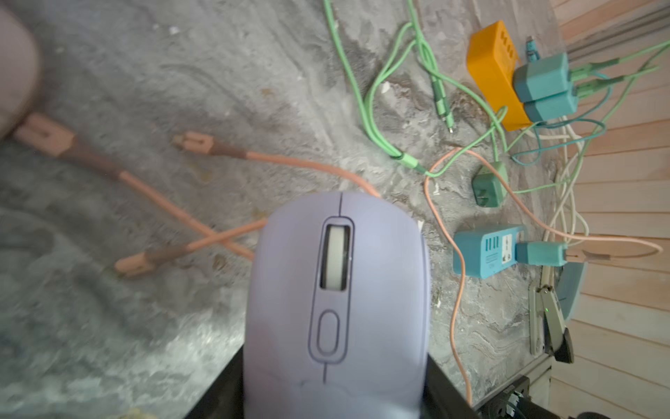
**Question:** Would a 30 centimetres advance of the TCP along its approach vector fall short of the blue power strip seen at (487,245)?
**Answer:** No.

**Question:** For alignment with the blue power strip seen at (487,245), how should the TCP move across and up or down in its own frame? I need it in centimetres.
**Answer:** 18.1 centimetres right; 6.3 centimetres down.

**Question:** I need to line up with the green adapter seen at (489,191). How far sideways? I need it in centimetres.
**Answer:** 19.9 centimetres right.

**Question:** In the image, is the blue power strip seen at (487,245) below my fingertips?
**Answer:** No.

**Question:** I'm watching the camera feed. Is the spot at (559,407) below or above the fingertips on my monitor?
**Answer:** Below.

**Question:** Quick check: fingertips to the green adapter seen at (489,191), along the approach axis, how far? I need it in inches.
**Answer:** 8.2 inches.

